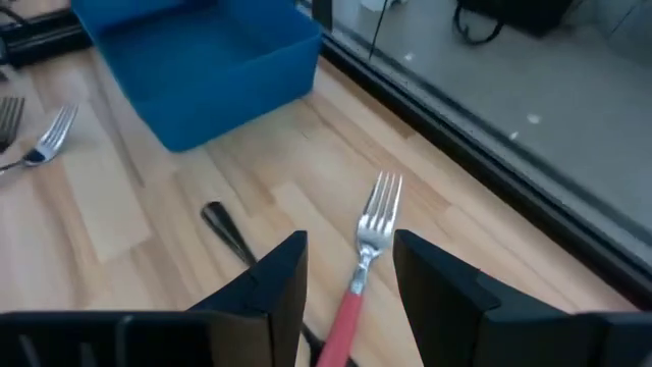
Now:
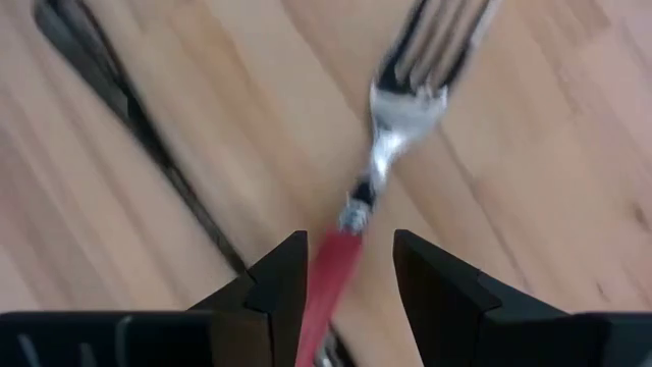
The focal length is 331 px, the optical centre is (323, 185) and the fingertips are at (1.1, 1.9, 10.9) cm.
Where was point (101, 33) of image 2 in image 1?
[230, 219]
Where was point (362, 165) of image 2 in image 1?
[355, 266]
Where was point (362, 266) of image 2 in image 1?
[364, 317]
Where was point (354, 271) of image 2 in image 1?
[360, 318]
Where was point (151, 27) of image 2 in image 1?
[254, 215]
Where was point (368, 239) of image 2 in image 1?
[365, 302]
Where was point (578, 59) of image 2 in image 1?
[443, 217]
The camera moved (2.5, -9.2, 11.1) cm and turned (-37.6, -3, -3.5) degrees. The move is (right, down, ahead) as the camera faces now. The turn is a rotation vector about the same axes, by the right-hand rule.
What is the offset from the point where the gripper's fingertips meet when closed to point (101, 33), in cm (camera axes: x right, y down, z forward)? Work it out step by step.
Same point in image 1: (230, 219)
Lens distortion: small
Corrected for the turn = (230, 219) rotated by (37.6, 3, 3.5) degrees = (240, -25)
Parallax in x = 240 - 101 = 139 px
Pixels from centre = 240 - 323 = -83 px
Depth = (focal length * move right - pixels from centre * move ahead) / parallax = (331 * 2.5 - (-83) * 11.1) / 139 = (827.5 - (-921.3)) / 139 = 1748.8 / 139 = 12.6 cm
Right of the camera ≈ -8.6 cm
Down from the camera ≈ -5.9 cm
Offset = (right, down, depth) - fingertips = (-8.6, -5.9, 12.6) - (1.1, 1.9, 10.9) = (-9.7, -7.8, 1.7) cm
Would the fingertips close on that exact spot? no
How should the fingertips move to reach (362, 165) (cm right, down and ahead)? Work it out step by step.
Same point in image 1: (355, 266)
Lens distortion: small
Corrected for the turn = (355, 266) rotated by (37.6, 3, 3.5) degrees = (378, 41)
Parallax in y = 41 - 165 = -124 px
Pixels from centre = 41 - 185 = -144 px
Depth = (focal length * move down - pixels from centre * move ahead) / parallax = (331 * (-9.2) - (-144) * 11.1) / (-124) = (-3045.2 - (-1598.4)) / (-124) = -1446.8 / (-124) = 11.7 cm
Right of the camera = (x - centre x) * depth / focal length = (362 - 323) * 11.7 / 331 = 1.4 cm
Down from the camera = (y - centre y) * depth / focal length = (165 - 185) * 11.7 / 331 = -0.7 cm
Offset = (right, down, depth) - fingertips = (1.4, -0.7, 11.7) - (1.1, 1.9, 10.9) = (0.3, -2.6, 0.8) cm
Would the fingertips close on that exact spot? no
